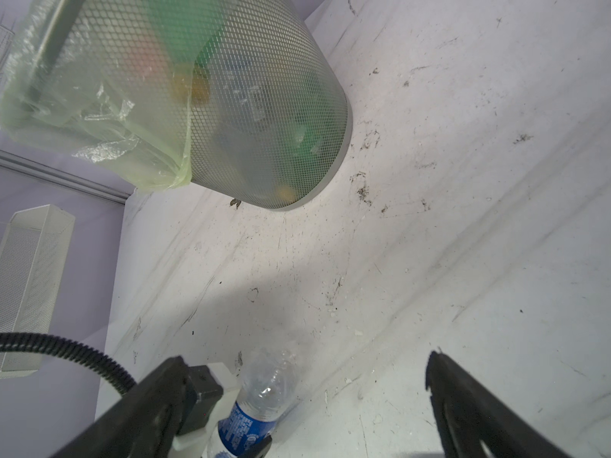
Is point column 481, row 403 more distant from the camera than 5 cm? Return a boolean. -> true
Estimate how far point column 557, row 340 lies from point column 483, row 238 in the physical scene. Give it in cm. Round it. Number only. -> 9
the depth at point column 591, row 120, in cm? Round it. Number only. -> 21
Is point column 352, row 307 further back in the scene than point column 557, row 340? Return a boolean. -> true
Can you tell me which is farther away, point column 483, row 238 or point column 291, row 326? -> point column 291, row 326
